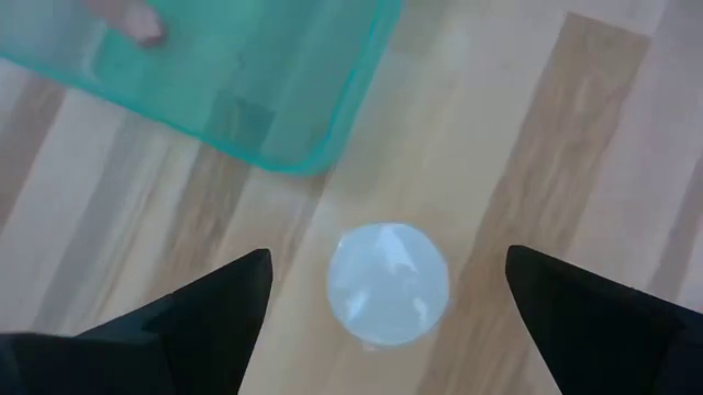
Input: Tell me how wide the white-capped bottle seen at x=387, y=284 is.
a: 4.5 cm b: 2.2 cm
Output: a
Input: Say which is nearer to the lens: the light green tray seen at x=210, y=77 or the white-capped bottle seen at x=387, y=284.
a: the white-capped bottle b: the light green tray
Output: a
